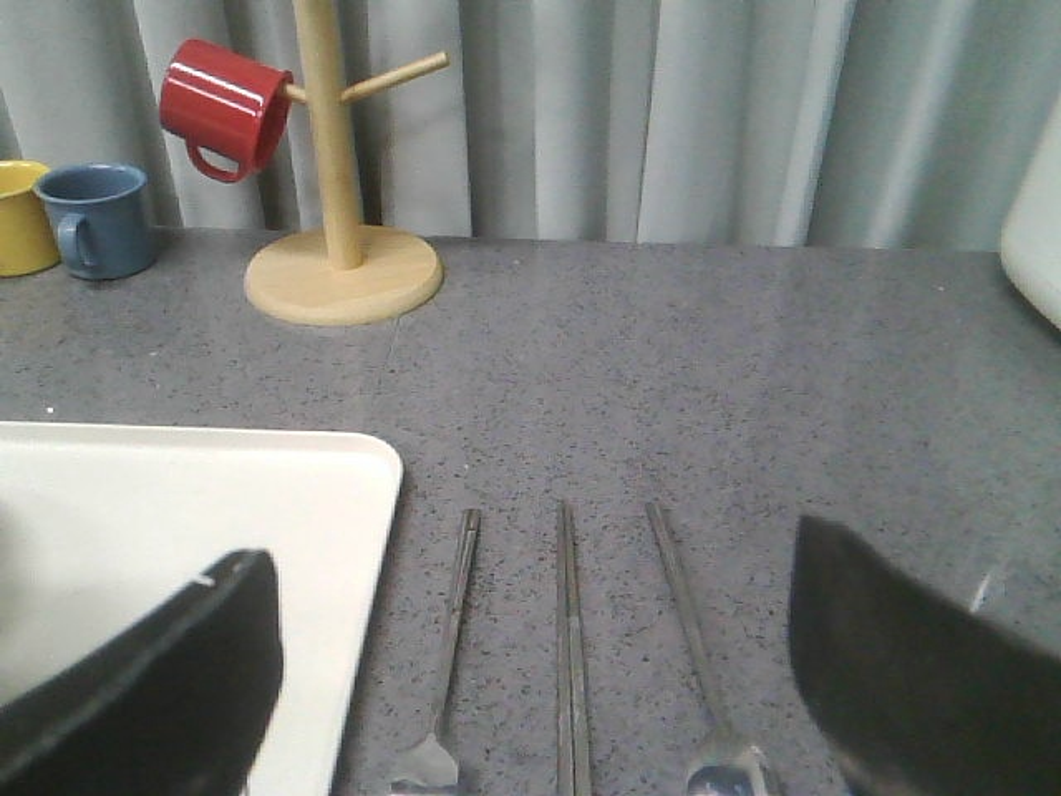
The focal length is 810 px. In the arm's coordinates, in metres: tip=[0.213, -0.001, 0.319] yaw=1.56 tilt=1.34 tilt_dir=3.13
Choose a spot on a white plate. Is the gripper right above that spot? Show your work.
White plate: pixel (116, 513)
Where the gripper would land: below the image
Offset right in the image ~ -0.218 m
Offset up in the image ~ 0.234 m
Image right, in the arm's axes = (cos(yaw), sin(yaw)) = (cos(1.56), sin(1.56)) = (0.011, 1.000)
Image up, in the arm's axes = (-sin(yaw), cos(yaw)) = (-1.000, 0.011)
Move = offset right * image right + offset up * image up = -0.218 * (0.011, 1.000) + 0.234 * (-1.000, 0.011) = (-0.236, -0.215) m
New position = tip + move = (0.213, -0.001) + (-0.236, -0.215) = (-0.023, -0.216) m
Length of the move = sqrt((-0.236)**2 + (-0.215)**2) = 0.319 m
Lined up (within 0.02 m)? 0.319 >= 0.02, so no
